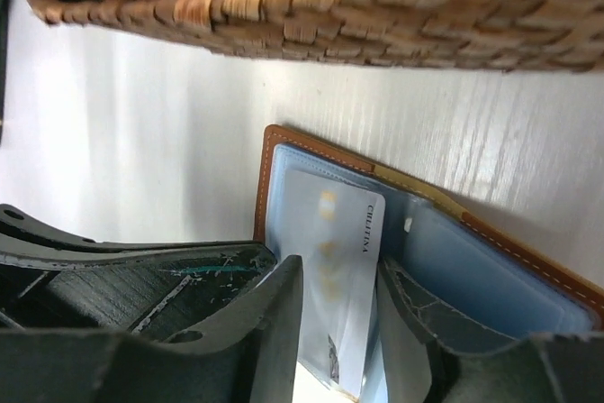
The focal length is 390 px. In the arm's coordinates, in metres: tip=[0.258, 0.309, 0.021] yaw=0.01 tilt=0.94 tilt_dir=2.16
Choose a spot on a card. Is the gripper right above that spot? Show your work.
Card: at (323, 225)
Spot straight below the gripper: (346, 259)
Error right in the image ≈ -0.011 m
Error up in the image ≈ 0.012 m
Image right, in the arm's axes = (cos(yaw), sin(yaw)) = (cos(0.01), sin(0.01)) = (1.000, 0.010)
Image up, in the arm's axes = (-sin(yaw), cos(yaw)) = (-0.010, 1.000)
Move = error right · image right + error up · image up = -0.011 · (1.000, 0.010) + 0.012 · (-0.010, 1.000) = (-0.011, 0.012) m
Goal = tip + move = (0.258, 0.309) + (-0.011, 0.012) = (0.247, 0.321) m
Length of the move = √((-0.011)² + 0.012²) = 0.016 m
Lined up (within 0.02 m)? 0.016 < 0.02, so yes
